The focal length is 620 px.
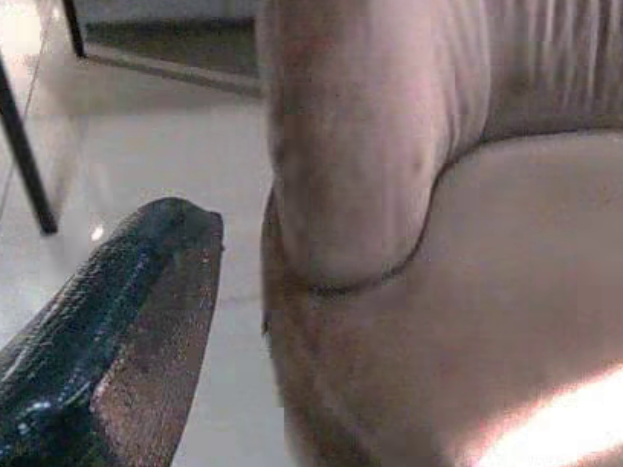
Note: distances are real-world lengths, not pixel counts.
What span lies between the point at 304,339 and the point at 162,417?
0.490 metres

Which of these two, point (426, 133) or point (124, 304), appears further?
point (426, 133)

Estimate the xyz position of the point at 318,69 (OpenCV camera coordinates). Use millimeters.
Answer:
(5, -122, 459)

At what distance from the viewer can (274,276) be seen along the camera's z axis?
2.048 ft

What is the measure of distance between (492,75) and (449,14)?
0.124 metres

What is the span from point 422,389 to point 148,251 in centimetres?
45.0

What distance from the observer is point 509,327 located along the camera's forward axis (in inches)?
20.50

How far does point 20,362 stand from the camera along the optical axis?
0.065 meters

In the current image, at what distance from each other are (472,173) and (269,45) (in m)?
0.318

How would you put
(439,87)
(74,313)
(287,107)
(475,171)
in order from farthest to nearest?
(475,171)
(439,87)
(287,107)
(74,313)

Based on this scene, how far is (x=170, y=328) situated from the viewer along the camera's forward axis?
0.081m

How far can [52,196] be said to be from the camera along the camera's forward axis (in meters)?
1.155

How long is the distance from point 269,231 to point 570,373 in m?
0.330

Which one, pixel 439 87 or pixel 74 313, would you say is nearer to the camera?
pixel 74 313

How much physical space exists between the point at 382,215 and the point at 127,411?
1.466ft

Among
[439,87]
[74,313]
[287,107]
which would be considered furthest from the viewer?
[439,87]

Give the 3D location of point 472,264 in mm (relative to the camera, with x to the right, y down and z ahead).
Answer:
(152, 30, 577)

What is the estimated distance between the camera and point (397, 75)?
485mm

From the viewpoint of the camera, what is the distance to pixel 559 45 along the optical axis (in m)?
0.671

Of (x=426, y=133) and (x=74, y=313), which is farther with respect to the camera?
(x=426, y=133)

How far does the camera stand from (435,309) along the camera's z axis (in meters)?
0.547

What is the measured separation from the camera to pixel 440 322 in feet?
1.758

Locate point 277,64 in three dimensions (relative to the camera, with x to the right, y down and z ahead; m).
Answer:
(-0.026, -0.127, 0.468)
